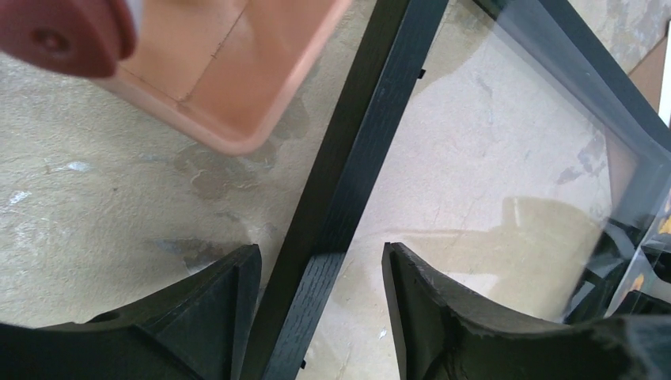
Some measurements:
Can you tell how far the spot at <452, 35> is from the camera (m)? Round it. 0.17 m or so.
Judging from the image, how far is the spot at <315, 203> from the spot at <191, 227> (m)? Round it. I'd say 0.05 m.
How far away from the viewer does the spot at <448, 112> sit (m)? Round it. Maybe 0.19 m.
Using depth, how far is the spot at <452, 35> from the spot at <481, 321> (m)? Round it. I get 0.15 m.
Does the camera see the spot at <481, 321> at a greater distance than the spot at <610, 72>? Nope
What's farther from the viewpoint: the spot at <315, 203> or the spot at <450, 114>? The more distant is the spot at <450, 114>.
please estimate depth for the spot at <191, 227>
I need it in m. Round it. Roughly 0.14 m.
